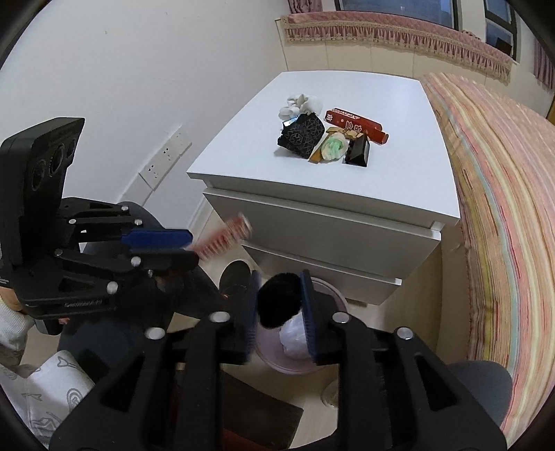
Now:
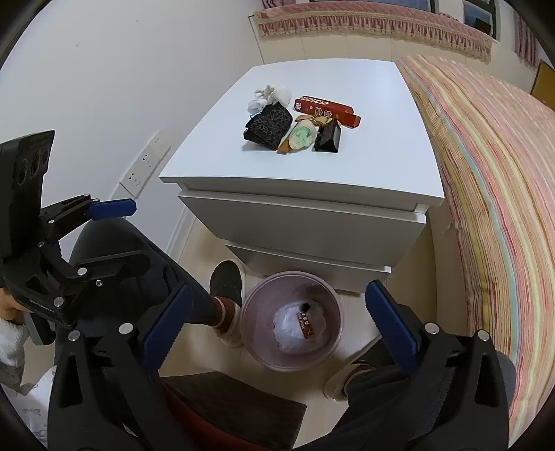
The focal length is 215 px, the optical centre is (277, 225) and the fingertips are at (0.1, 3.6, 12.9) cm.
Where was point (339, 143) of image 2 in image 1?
[368, 158]
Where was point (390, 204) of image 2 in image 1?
[409, 219]
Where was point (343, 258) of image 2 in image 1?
[357, 268]
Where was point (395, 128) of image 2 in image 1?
[420, 147]
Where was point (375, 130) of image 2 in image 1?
[402, 149]
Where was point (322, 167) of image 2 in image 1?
[349, 179]
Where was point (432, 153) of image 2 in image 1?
[452, 173]
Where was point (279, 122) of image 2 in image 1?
[312, 132]
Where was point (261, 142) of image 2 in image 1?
[293, 150]
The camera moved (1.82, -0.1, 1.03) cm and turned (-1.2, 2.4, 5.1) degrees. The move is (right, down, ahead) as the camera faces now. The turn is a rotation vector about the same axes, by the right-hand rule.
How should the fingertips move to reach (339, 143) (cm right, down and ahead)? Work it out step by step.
Match in image 1: (368, 158)
Lens distortion: too large to triangulate
Depth ≈ 20.7 cm
Right of the camera ≈ 6.4 cm
Down from the camera ≈ -8.6 cm
From the fingertips = (right, down, depth) - fingertips = (6.4, -8.6, 20.7) - (0.1, 3.6, 12.9) = (6.3, -12.2, 7.8) cm
Would closing now pinch that exact spot? no
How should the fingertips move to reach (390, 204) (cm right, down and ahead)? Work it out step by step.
Match in image 1: (409, 219)
Lens distortion: too large to triangulate
Depth ≈ 19.5 cm
Right of the camera ≈ 11.4 cm
Down from the camera ≈ -2.1 cm
From the fingertips = (right, down, depth) - fingertips = (11.4, -2.1, 19.5) - (0.1, 3.6, 12.9) = (11.3, -5.7, 6.6) cm
Would closing now pinch that exact spot? no
